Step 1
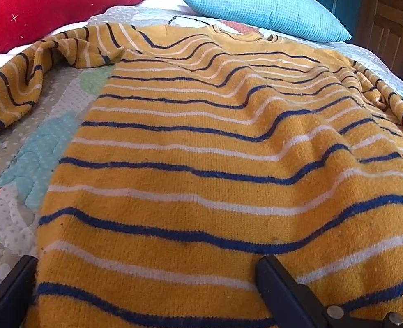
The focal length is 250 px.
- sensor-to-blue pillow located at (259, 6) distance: 494 millimeters
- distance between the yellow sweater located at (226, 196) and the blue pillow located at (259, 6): 543 millimeters
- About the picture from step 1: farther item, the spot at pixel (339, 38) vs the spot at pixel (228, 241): the spot at pixel (339, 38)
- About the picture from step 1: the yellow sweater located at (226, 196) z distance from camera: 126 millimeters
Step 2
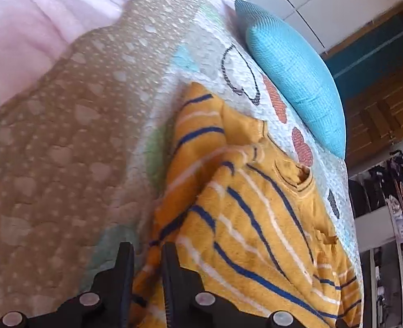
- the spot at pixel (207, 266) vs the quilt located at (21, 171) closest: the quilt located at (21, 171)
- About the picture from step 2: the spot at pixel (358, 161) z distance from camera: 2347 millimeters
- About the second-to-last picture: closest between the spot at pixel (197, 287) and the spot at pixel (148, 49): the spot at pixel (197, 287)
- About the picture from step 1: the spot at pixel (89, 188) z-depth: 118 millimeters
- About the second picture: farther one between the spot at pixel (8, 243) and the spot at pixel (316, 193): the spot at pixel (316, 193)
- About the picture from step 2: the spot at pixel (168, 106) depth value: 247 millimeters
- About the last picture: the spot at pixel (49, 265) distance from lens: 109 millimeters
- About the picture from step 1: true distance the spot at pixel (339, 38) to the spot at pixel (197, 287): 676 millimeters
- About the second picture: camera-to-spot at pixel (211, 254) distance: 153 millimeters
